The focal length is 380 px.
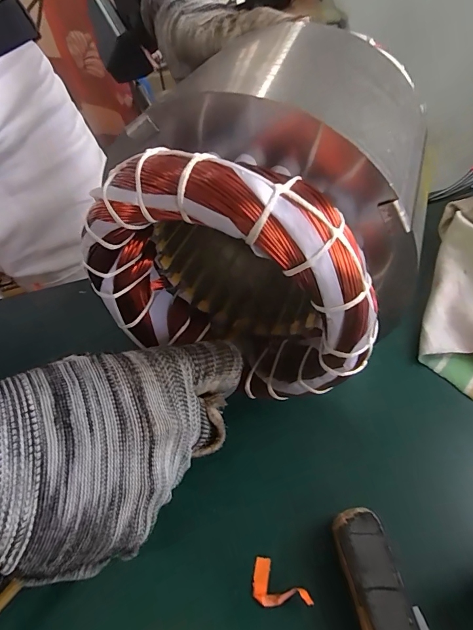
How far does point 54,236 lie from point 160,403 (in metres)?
0.329

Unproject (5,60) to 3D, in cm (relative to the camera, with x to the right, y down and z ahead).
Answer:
(-19.7, -21.7, 32.1)

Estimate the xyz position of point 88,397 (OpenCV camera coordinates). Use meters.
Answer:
(-0.055, 0.030, 0.140)

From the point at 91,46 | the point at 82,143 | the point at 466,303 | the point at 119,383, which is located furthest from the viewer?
the point at 91,46

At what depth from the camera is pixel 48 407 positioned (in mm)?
135

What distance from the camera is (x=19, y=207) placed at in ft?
1.227

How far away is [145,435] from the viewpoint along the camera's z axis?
0.138 m

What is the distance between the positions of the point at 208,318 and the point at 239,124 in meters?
0.107

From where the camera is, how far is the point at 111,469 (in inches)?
5.27

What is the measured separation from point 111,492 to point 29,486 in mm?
26

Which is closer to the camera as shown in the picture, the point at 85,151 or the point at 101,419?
the point at 101,419

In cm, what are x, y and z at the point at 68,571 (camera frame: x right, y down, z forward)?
(-6.0, 9.1, 13.4)

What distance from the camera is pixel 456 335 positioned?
9.22 inches

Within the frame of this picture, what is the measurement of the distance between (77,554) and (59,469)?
31 mm

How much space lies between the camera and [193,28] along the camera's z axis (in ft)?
0.708

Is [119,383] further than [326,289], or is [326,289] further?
[119,383]

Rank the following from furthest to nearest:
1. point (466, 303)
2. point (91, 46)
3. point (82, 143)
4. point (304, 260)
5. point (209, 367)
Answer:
1. point (91, 46)
2. point (82, 143)
3. point (466, 303)
4. point (209, 367)
5. point (304, 260)

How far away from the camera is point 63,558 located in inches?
5.11

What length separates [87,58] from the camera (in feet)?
2.183

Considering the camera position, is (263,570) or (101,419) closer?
(101,419)

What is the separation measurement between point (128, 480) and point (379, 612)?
0.357 feet

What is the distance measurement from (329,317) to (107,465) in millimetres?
94

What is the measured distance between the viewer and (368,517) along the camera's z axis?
16.5 cm
